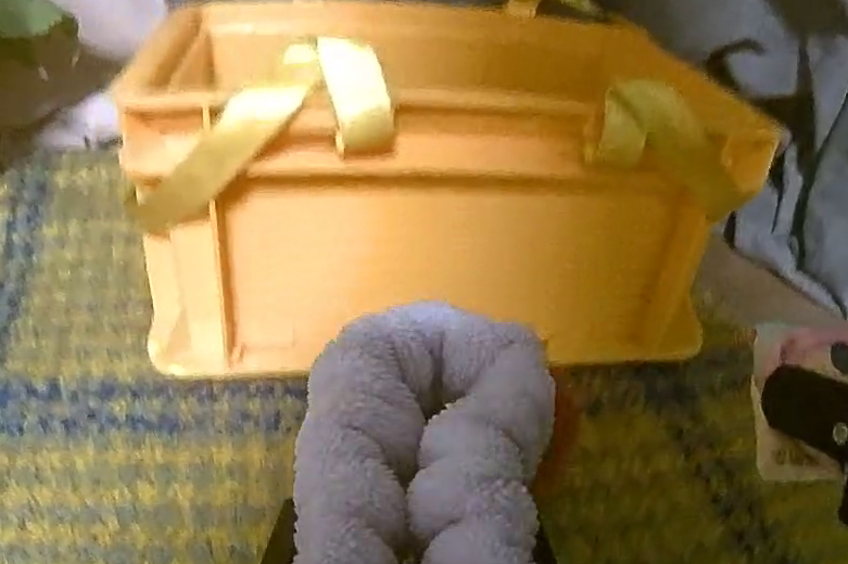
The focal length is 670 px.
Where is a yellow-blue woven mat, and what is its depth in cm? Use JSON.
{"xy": [3, 479], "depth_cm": 25.0}
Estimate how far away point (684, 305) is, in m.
0.35
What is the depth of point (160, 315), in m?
0.31
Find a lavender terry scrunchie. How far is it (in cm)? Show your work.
Pixel: (421, 512)
Opposite edges: (297, 522), (534, 547)
Size in the image = sqrt((534 - 297)**2 + (547 - 522)**2) = 238 px
Actual size ~ 3.5 cm
Depth = focal length * actual size / size in the image = 670 * 3.5 / 238 = 9.9 cm
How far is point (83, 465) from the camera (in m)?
0.26
